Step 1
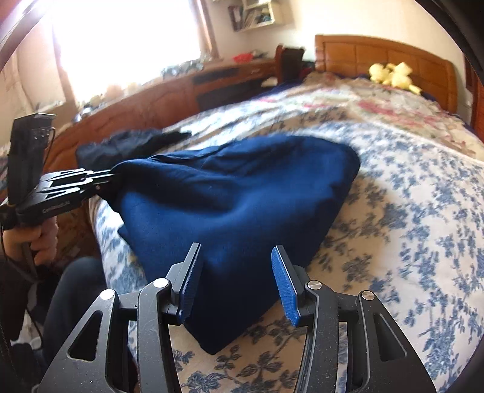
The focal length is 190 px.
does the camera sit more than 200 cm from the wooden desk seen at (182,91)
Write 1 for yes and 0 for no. 0
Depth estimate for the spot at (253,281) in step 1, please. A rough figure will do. 13 cm from the camera.
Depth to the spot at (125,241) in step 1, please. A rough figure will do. Close to 23 cm.
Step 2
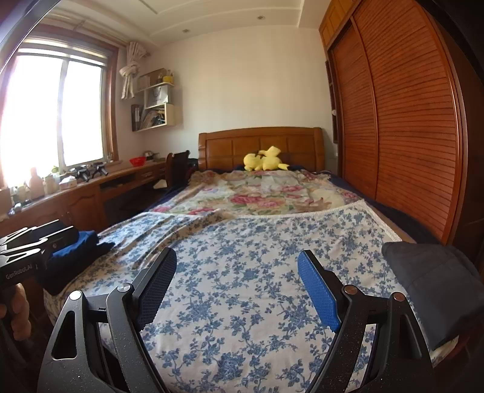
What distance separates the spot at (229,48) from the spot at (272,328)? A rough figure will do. It's about 260 cm.
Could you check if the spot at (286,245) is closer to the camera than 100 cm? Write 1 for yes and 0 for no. 1
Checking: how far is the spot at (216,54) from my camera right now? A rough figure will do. That's 180 cm.
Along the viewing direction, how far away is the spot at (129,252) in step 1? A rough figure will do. It's roughly 21 cm from the lens.
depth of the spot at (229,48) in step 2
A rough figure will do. Close to 175 cm.
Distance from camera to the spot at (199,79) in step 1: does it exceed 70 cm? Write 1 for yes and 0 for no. 1
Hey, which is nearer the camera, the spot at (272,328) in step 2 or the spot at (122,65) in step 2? the spot at (272,328) in step 2
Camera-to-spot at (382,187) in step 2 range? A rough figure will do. Looks like 88 cm.
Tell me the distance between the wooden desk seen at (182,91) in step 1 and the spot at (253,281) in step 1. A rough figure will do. Around 129 cm.
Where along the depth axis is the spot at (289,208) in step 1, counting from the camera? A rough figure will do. It's roughly 16 cm from the lens.
